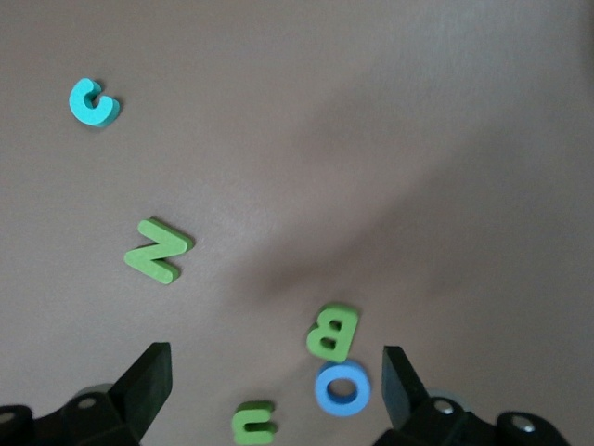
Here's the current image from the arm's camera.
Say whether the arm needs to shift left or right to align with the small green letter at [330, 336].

right

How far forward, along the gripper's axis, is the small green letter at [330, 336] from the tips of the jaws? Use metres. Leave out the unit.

0.043

